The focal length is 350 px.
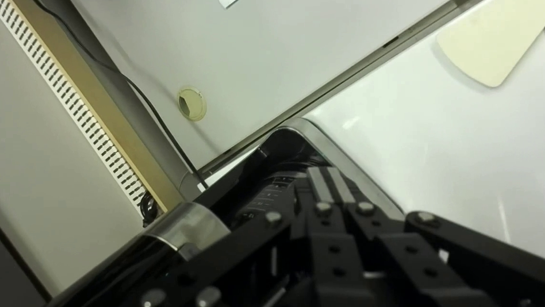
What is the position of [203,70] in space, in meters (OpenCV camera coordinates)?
(-0.128, -0.152, 0.646)

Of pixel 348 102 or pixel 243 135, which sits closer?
pixel 348 102

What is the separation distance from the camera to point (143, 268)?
208 millimetres

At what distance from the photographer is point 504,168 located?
35.4cm

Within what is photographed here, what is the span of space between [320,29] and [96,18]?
1.577ft

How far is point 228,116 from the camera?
65.7 centimetres

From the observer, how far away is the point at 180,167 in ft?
2.381

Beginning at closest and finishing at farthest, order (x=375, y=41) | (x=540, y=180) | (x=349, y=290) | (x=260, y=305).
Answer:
(x=349, y=290), (x=260, y=305), (x=540, y=180), (x=375, y=41)

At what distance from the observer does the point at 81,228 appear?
1.947 ft

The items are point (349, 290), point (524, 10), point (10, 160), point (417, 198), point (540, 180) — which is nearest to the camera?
point (349, 290)

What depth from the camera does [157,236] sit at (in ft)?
0.721

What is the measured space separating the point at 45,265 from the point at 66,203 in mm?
103

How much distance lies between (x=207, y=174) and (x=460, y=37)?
53.2cm

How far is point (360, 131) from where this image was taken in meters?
0.410

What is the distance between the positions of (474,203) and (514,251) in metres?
0.306

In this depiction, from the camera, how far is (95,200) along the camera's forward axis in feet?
2.023

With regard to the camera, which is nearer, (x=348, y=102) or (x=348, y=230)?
(x=348, y=230)

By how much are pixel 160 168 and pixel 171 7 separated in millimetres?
293

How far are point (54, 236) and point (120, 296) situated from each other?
18.42 inches

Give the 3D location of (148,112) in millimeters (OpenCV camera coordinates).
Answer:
(-259, -86, 728)

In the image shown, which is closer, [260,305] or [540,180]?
[260,305]

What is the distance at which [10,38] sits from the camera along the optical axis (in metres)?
0.626

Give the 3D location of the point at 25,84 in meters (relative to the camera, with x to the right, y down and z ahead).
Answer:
(-0.446, -0.125, 0.622)
